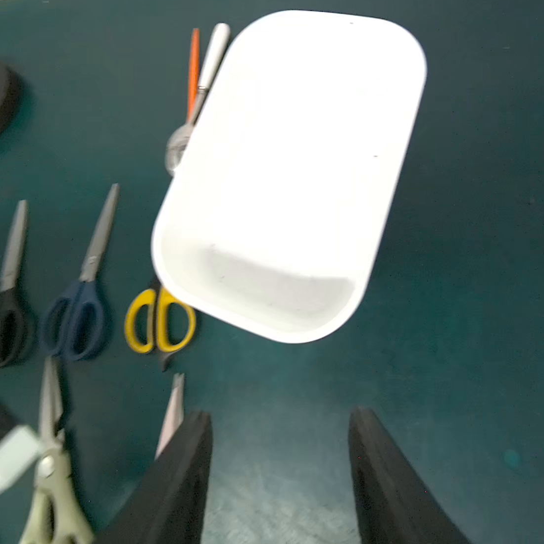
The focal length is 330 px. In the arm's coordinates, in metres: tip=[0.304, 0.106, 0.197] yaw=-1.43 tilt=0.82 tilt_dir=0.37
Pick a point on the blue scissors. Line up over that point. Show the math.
Blue scissors: at (74, 319)
Going straight down, the gripper lands at: (326, 391)
Gap right in the image: about -0.238 m
Gap up in the image: about 0.056 m
Image right, in the arm's axes = (cos(yaw), sin(yaw)) = (cos(-1.43), sin(-1.43)) = (0.140, -0.990)
Image up, in the arm's axes = (-sin(yaw), cos(yaw)) = (0.990, 0.140)
Move = gap right * image right + gap up * image up = -0.238 * (0.140, -0.990) + 0.056 * (0.990, 0.140) = (0.022, 0.243) m
New position = tip + move = (0.304, 0.106) + (0.022, 0.243) = (0.326, 0.349) m
Distance to move = sqrt(0.022^2 + 0.243^2) = 0.244 m
Lined up before the move (within 0.02 m)? 0.244 >= 0.02, so no
